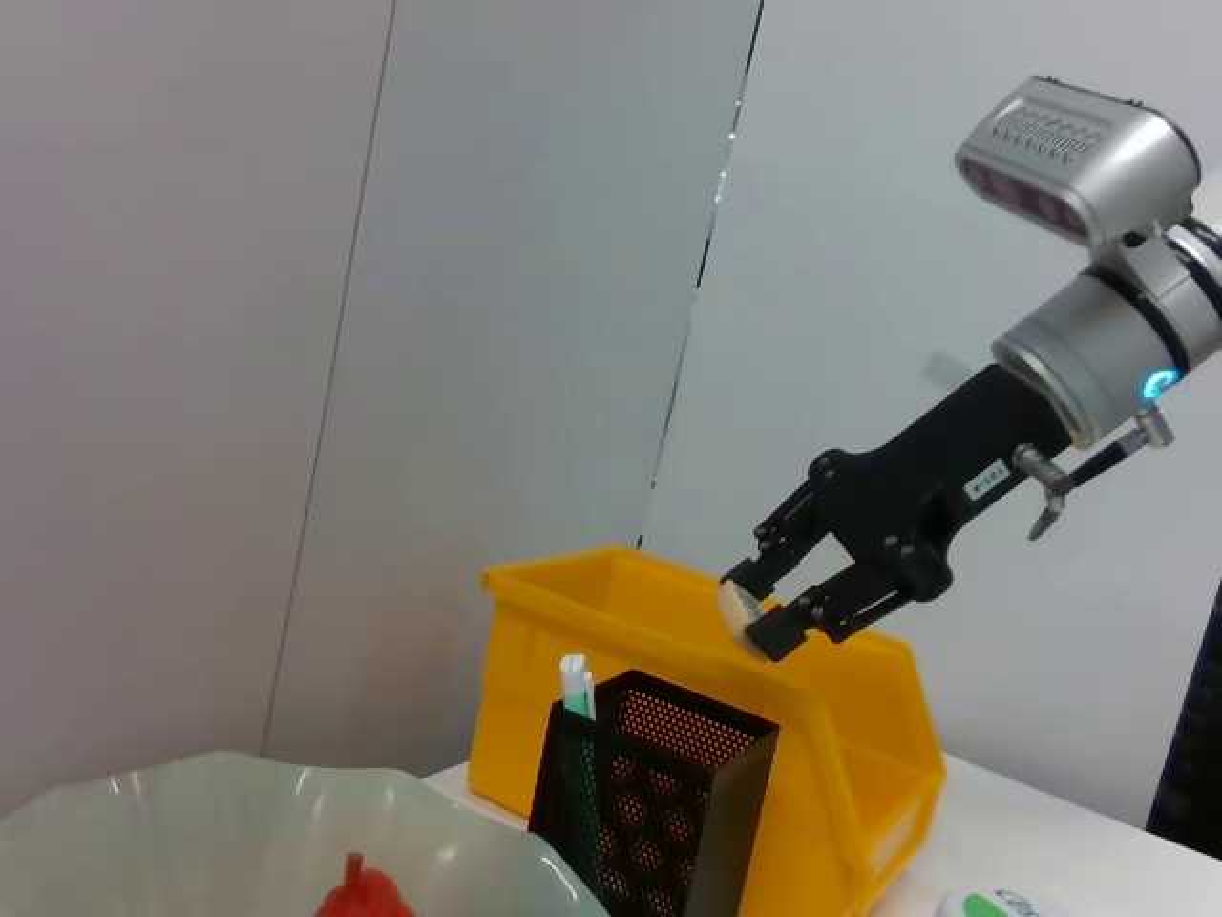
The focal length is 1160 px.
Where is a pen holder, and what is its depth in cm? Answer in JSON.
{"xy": [652, 788], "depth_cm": 42.7}
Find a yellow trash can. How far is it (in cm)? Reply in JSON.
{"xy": [842, 801], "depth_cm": 49.0}
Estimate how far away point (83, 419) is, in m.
0.445
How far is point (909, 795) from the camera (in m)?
0.563
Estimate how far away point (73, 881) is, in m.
0.395
